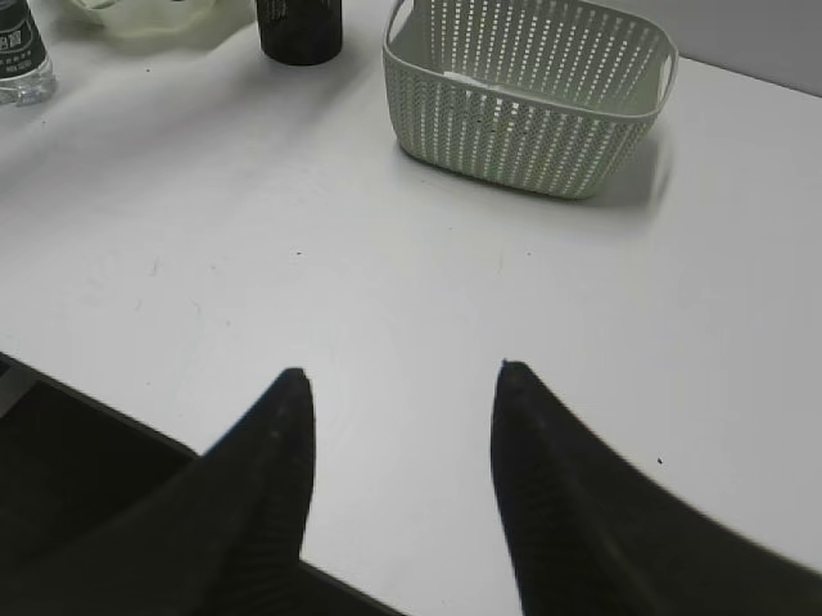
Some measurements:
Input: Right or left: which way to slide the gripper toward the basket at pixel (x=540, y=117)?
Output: right
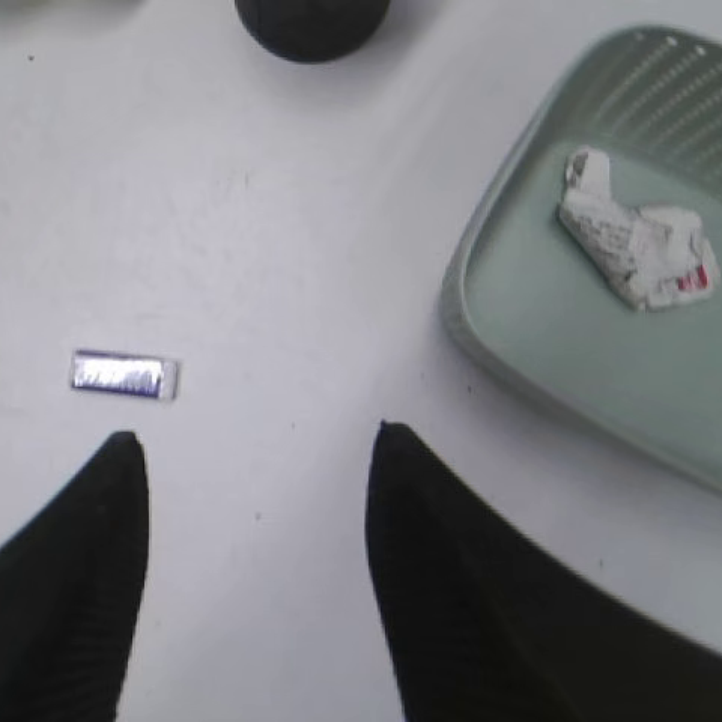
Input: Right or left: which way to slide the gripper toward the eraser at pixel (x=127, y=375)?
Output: left
